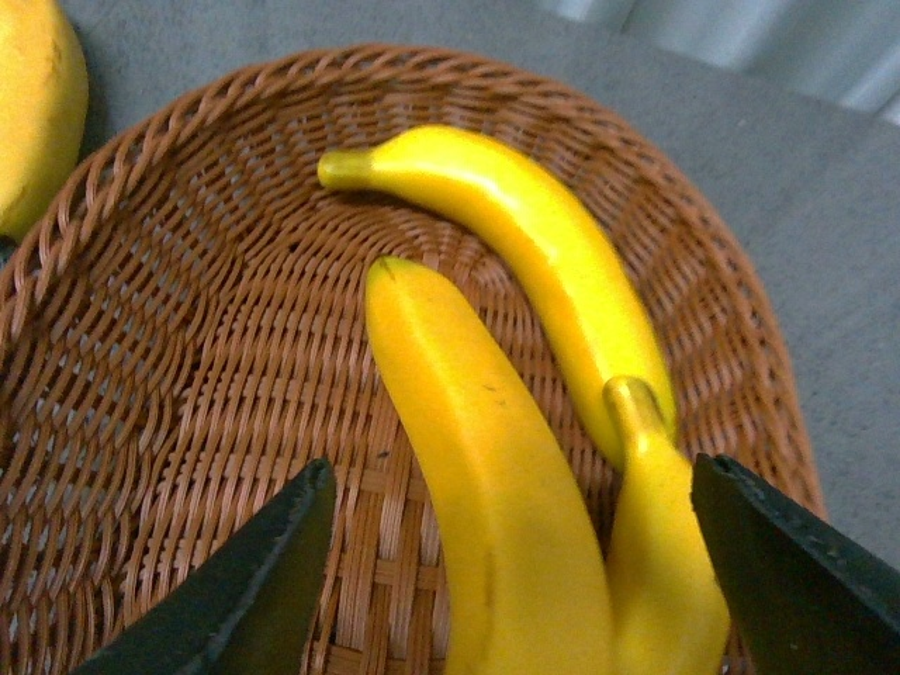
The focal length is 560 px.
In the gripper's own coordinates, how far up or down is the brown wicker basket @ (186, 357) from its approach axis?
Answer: 0.038 meters down
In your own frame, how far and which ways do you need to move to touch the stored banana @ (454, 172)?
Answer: 0.007 meters to the left, 0.012 meters up and 0.174 meters forward
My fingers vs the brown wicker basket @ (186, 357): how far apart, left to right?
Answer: 0.107 meters to the left
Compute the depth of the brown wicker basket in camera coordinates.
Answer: ~0.207 meters
